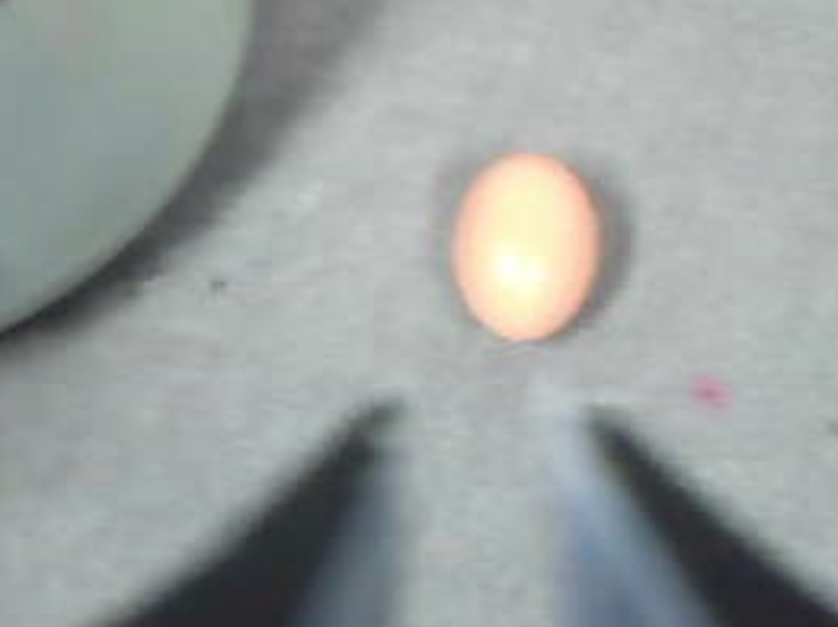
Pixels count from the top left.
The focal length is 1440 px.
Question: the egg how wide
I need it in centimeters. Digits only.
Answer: 4.4

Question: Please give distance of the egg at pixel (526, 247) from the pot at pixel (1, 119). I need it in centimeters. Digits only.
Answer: 14.8

